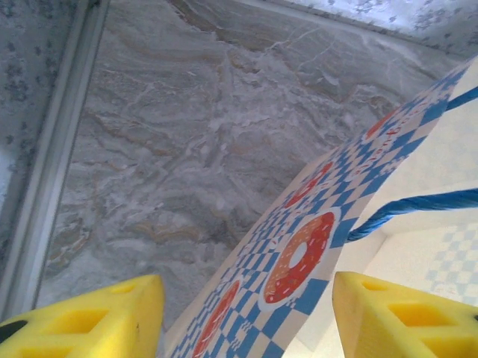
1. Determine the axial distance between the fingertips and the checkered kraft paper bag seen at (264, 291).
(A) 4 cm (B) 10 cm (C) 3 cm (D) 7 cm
C
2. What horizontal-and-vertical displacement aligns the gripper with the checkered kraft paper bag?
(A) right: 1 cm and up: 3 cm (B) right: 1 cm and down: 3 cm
B
